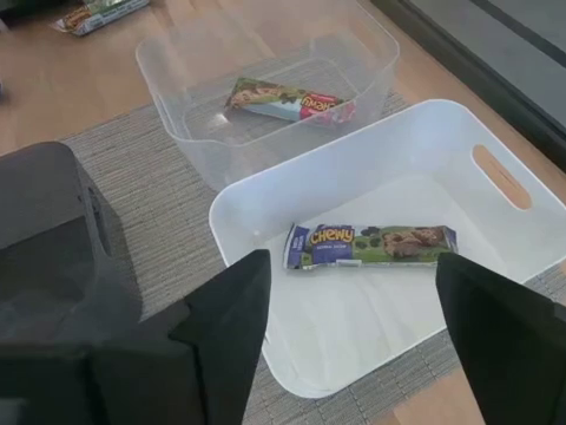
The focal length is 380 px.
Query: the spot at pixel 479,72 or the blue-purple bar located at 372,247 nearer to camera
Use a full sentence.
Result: Between the spot at pixel 479,72 and the blue-purple bar located at 372,247, the one that comes first in depth is the blue-purple bar located at 372,247.
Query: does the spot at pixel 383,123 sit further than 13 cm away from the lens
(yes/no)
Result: Yes
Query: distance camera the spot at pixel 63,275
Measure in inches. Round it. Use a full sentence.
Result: In camera coordinates, the spot at pixel 63,275 has a depth of 12 in.
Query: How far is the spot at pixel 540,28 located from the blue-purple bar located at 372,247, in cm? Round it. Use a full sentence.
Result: The 3D distance between the spot at pixel 540,28 and the blue-purple bar located at 372,247 comes to 165 cm.
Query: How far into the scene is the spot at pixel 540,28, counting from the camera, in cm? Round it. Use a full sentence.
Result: Seen from the camera, the spot at pixel 540,28 lies at a depth of 140 cm.
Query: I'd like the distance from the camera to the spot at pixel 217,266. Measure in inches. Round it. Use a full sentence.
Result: From where the picture was taken, the spot at pixel 217,266 is about 12 in away.
